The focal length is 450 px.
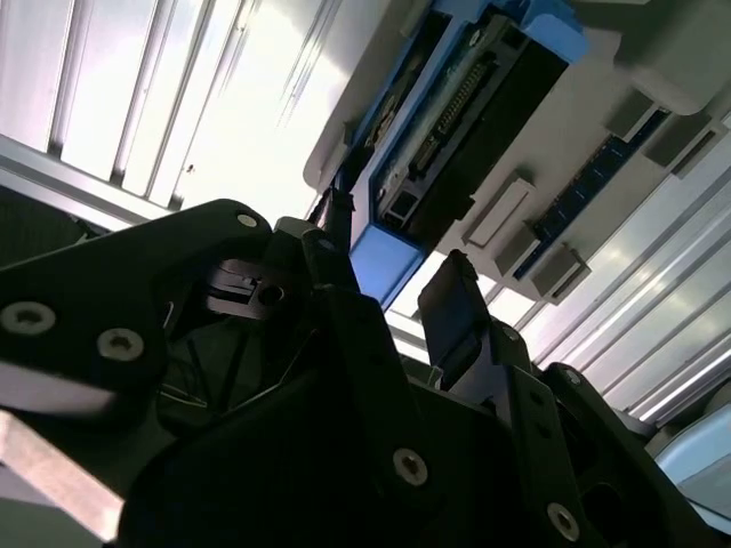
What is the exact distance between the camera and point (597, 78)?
26.1 cm

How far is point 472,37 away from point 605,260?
0.258 metres

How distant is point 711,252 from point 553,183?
148 mm

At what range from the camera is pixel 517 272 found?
0.306 meters

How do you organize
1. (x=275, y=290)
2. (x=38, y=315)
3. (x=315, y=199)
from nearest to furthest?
(x=38, y=315), (x=275, y=290), (x=315, y=199)

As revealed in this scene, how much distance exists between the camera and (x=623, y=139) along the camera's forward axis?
0.264m

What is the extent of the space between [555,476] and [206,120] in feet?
0.903

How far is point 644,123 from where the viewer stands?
0.256 m

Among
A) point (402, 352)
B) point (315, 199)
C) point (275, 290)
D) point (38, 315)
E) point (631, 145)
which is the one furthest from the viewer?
point (402, 352)

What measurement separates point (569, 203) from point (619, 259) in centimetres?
8.5

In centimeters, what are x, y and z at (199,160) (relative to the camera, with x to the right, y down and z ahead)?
(-10.8, -7.2, 29.6)

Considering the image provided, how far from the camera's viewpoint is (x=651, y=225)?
322mm

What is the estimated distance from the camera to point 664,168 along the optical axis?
0.268 meters

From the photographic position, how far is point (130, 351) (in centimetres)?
6.6

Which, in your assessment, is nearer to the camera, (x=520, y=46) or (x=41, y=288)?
(x=41, y=288)

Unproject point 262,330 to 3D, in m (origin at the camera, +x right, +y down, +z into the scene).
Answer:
(-0.024, 0.014, 0.107)

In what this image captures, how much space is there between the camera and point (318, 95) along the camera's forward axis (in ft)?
0.896

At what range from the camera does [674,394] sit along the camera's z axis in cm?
41.7

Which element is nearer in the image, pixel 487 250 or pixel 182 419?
pixel 182 419

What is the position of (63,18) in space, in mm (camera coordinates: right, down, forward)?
(-168, -141, 250)

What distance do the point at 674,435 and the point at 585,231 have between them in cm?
22.9

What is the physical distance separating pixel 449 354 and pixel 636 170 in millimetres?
239

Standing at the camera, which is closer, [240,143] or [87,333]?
[87,333]
